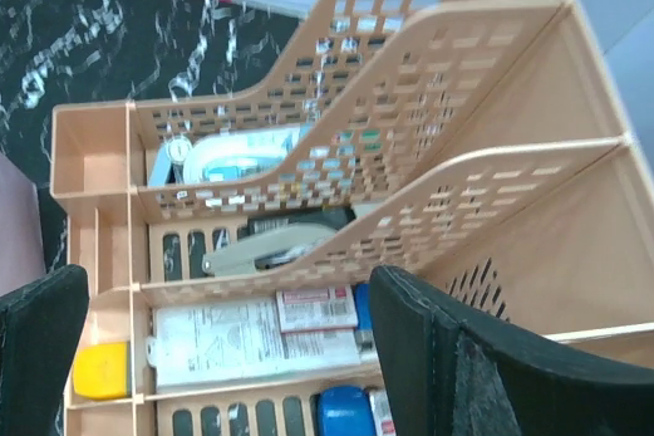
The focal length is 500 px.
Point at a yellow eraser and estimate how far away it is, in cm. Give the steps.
Pixel: (99, 365)
Endpoints: (100, 344), (102, 398)
Span in pixels = sqrt((102 - 100)^2 + (398 - 344)^2) = 54 px
Physical span ≈ 4.1 cm
Distance from the camera = focal length * physical span / span in pixels = 500 * 4.1 / 54 = 38.0 cm
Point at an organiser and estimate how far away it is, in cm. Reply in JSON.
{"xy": [471, 119], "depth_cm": 34.3}
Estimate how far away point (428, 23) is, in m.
0.25
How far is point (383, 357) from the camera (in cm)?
13.6
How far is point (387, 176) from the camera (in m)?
0.43
